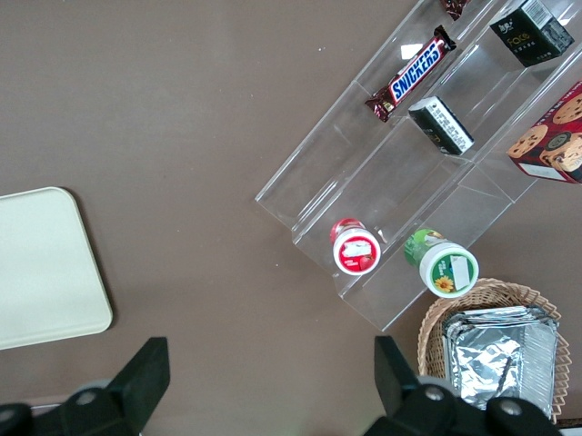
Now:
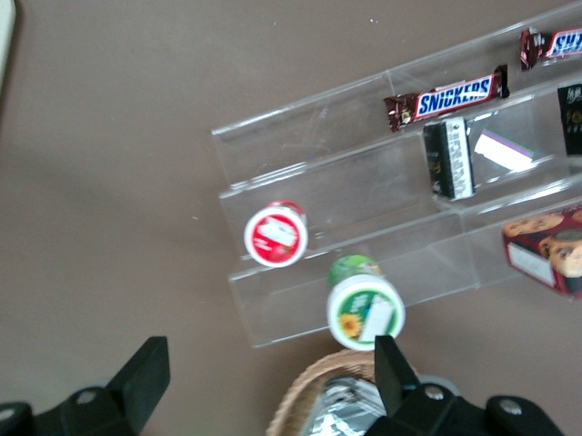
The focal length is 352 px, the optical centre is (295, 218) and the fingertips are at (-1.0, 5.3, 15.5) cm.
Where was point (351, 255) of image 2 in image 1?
[413, 233]
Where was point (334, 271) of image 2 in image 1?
[408, 252]
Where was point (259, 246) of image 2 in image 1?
[350, 265]
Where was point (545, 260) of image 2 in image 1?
[550, 167]
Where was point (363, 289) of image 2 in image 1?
[440, 257]
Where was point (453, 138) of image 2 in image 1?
[436, 114]
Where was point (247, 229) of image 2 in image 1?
[335, 258]
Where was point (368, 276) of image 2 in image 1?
[438, 246]
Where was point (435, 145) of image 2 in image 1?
[426, 125]
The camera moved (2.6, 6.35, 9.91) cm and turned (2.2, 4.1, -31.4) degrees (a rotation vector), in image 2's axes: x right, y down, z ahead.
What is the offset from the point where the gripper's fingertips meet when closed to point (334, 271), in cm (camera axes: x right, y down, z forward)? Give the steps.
Same point in image 1: (408, 252)
Lens distortion: small
Without the rotation = (408, 252) rotated by (-2.2, -4.1, 31.4) degrees = (345, 311)
Shift in y = 311 - 271 = 40 px
Pixels from centre = 311 - 218 = 93 px
Depth = (focal length × move down - pixels from centre × move ahead) / shift = (352 × 6.35 - 93 × 9.91) / 40 = (2235.2 - 921.63) / 40 = 1313.57 / 40 = 32.8 cm
Right of the camera = (x - centre x) × depth / focal length = (334 - 295) × 32.8 / 352 = 3.6 cm
Down from the camera = (y - centre y) × depth / focal length = (271 - 218) × 32.8 / 352 = 4.9 cm
Offset = (right, down, depth) - fingertips = (3.6, 4.9, 32.8) - (-1.0, 5.3, 15.5) = (4.6, -0.4, 17.3) cm
Would the fingertips close on that exact spot? no
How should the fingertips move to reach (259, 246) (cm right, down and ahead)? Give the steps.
Same point in image 1: (350, 265)
Lens distortion: small
Without the rotation = (350, 265) rotated by (-2.2, -4.1, 31.4) degrees = (290, 293)
Shift in y = 293 - 246 = 47 px
Pixels from centre = 293 - 218 = 75 px
Depth = (focal length × move down - pixels from centre × move ahead) / shift = (352 × 6.35 - 75 × 9.91) / 47 = (2235.2 - 743.25) / 47 = 1491.95 / 47 = 31.7 cm
Right of the camera = (x - centre x) × depth / focal length = (259 - 295) × 31.7 / 352 = -3.2 cm
Down from the camera = (y - centre y) × depth / focal length = (246 - 218) × 31.7 / 352 = 2.5 cm
Offset = (right, down, depth) - fingertips = (-3.2, 2.5, 31.7) - (-1.0, 5.3, 15.5) = (-2.2, -2.8, 16.2) cm
Would the fingertips close on that exact spot? no
